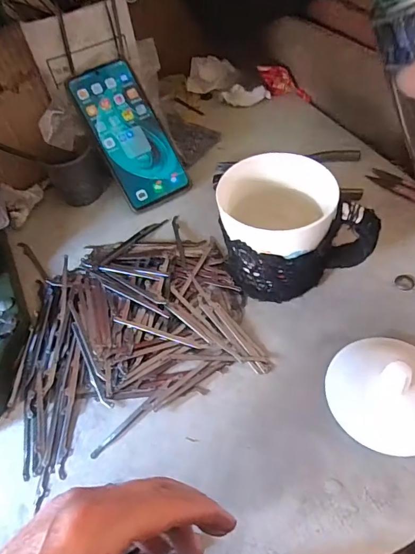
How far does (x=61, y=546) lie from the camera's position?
171mm

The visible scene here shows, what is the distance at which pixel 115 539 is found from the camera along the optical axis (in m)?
0.181

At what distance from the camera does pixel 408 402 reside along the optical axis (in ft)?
0.987

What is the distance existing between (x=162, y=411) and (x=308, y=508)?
122mm

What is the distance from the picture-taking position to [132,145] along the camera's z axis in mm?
470

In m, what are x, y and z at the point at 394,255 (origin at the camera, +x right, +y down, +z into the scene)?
(0.175, -0.020, 0.394)

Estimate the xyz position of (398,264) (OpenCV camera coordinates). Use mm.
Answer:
(177, -12, 387)

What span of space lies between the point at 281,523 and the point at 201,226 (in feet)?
0.919

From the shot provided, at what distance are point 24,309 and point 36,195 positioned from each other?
0.556ft

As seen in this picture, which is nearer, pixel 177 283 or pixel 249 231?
pixel 249 231

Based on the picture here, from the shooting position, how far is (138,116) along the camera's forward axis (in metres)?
0.474

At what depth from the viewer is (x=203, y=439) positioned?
0.310m

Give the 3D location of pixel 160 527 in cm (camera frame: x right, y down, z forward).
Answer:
(-2.2, 11.5, 19.4)

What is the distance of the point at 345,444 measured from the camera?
295 mm

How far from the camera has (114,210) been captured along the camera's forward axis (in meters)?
0.478

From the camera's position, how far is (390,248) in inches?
15.73

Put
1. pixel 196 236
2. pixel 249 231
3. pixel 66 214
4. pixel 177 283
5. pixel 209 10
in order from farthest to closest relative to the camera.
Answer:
pixel 209 10 > pixel 66 214 > pixel 196 236 > pixel 177 283 > pixel 249 231

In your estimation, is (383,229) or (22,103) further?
(22,103)

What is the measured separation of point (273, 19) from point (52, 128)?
0.328 metres

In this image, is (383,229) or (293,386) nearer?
(293,386)

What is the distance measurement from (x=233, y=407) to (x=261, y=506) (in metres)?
0.070

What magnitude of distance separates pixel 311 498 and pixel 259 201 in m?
0.219

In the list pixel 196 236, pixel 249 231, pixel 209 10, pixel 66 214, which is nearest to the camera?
pixel 249 231
